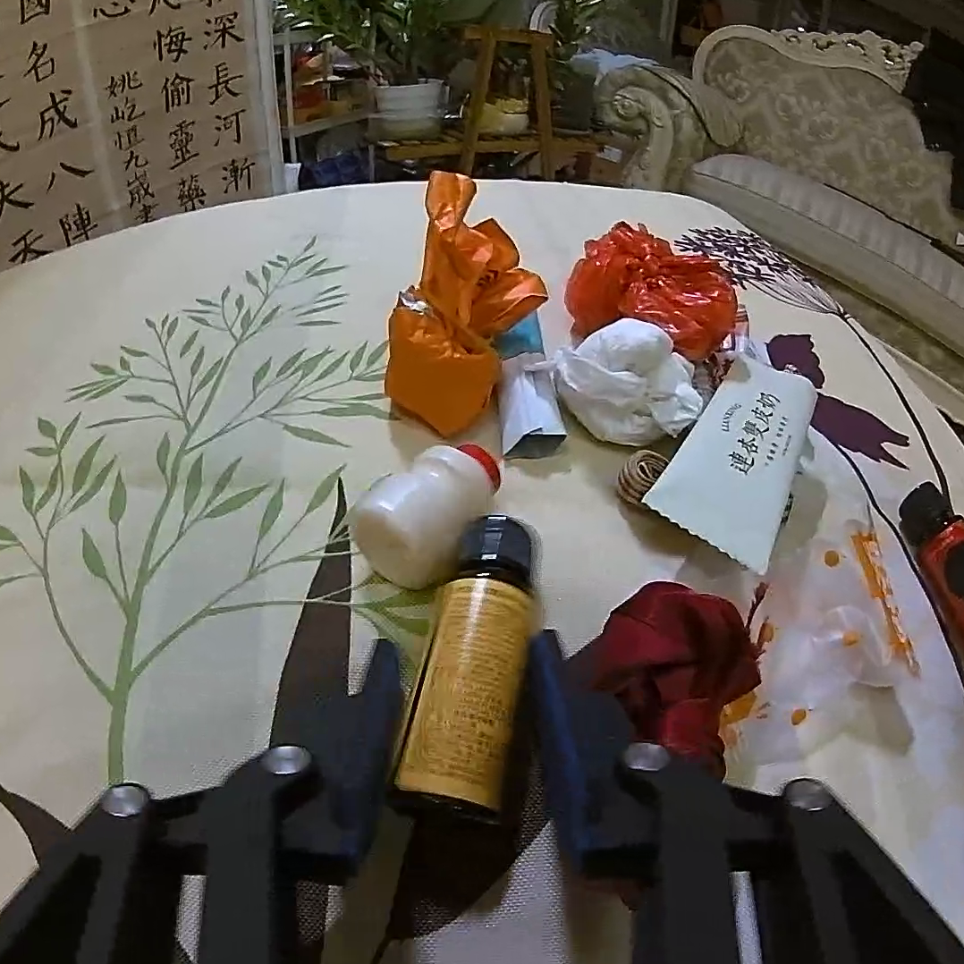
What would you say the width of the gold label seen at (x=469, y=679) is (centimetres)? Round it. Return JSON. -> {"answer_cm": 2}
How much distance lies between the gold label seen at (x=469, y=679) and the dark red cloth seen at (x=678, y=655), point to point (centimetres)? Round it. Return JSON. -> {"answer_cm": 4}
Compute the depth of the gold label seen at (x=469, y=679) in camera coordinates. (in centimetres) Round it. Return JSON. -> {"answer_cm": 11}
